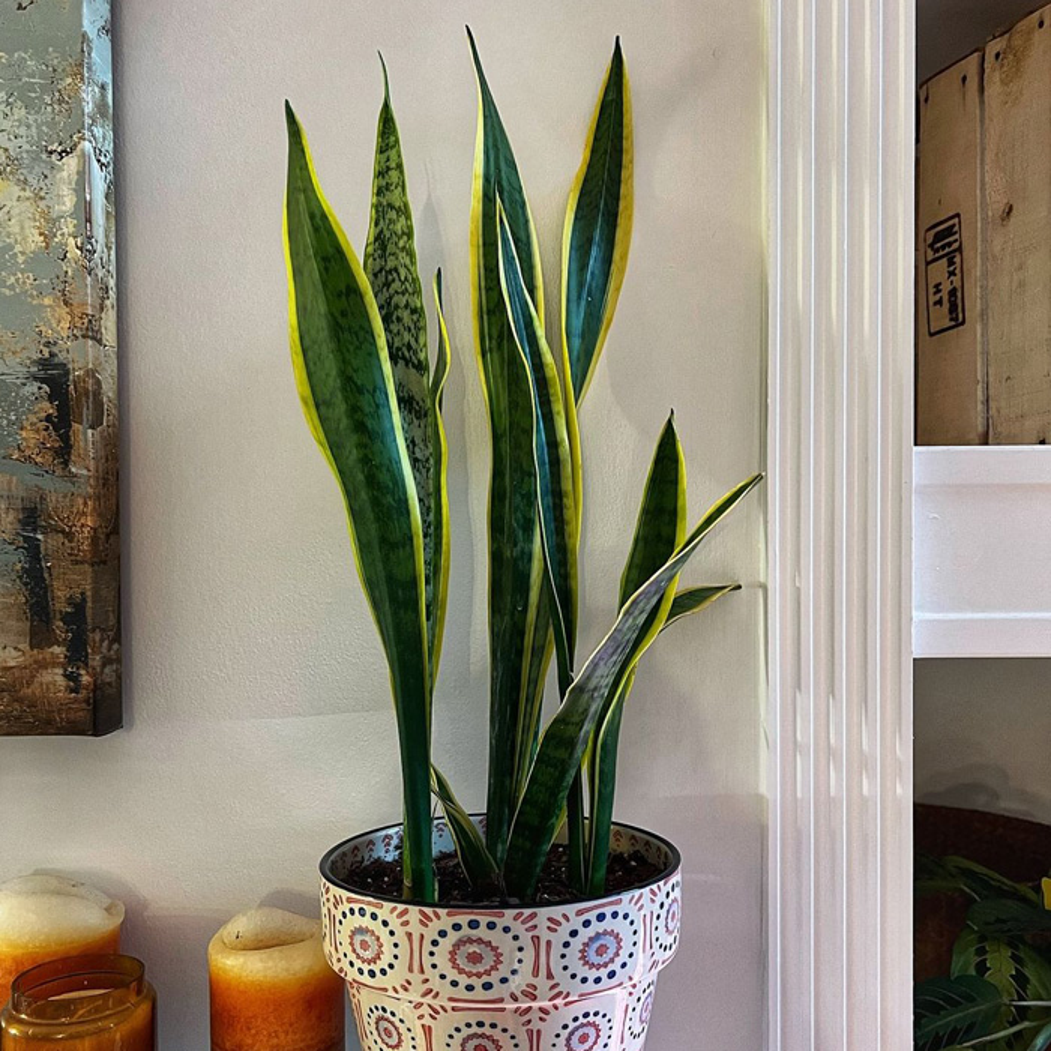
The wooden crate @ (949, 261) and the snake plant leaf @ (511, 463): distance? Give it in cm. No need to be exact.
37 centimetres

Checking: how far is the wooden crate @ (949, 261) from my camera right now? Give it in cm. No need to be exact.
107 centimetres

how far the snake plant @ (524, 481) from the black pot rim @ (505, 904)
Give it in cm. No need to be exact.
24 centimetres

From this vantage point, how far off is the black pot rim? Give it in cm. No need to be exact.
82 centimetres

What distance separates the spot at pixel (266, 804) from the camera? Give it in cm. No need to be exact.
99 centimetres

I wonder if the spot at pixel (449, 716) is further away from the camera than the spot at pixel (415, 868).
Yes

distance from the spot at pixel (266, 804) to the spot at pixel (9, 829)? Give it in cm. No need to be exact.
16 centimetres

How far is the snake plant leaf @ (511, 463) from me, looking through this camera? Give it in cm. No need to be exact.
90 centimetres

